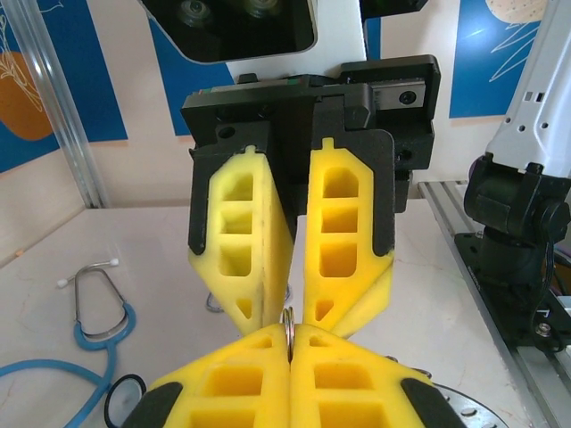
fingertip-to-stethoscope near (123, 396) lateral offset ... left 15 cm
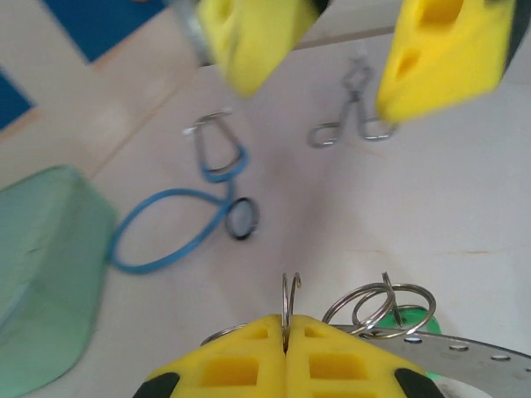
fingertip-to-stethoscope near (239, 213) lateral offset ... left 5 cm
